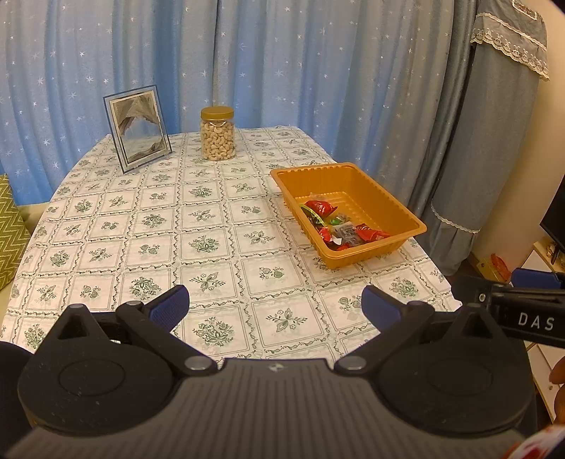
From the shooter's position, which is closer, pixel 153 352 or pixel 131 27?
pixel 153 352

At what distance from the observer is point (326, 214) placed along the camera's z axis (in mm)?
505

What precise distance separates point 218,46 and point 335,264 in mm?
819

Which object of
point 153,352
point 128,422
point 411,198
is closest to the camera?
point 128,422

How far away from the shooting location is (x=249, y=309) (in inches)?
13.85

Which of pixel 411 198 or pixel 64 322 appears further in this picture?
pixel 411 198

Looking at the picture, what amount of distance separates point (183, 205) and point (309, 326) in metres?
0.36

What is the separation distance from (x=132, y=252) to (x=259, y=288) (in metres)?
0.23

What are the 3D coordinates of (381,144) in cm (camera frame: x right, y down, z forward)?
(56.0, -42.0, 127.8)

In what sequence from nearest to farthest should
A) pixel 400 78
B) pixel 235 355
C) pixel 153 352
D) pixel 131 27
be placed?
1. pixel 153 352
2. pixel 235 355
3. pixel 131 27
4. pixel 400 78

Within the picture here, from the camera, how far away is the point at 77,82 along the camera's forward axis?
2.175ft

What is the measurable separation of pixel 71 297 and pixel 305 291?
1.250ft

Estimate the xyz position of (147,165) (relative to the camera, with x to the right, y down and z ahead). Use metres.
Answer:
(-0.358, -0.162, 0.668)

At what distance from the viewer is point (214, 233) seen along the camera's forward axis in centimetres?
47.5

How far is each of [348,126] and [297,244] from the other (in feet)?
2.77

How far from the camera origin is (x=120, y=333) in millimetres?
79

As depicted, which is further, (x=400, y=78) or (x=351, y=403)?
(x=400, y=78)

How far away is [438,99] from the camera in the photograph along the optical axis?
3.466 ft

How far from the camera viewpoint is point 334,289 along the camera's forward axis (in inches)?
15.25

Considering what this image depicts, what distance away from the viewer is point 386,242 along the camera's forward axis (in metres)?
0.38

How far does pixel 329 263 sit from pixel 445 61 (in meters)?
1.26

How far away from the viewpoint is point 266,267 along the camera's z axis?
1.365 feet

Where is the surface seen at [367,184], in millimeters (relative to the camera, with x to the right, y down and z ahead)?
(200, -84, 544)
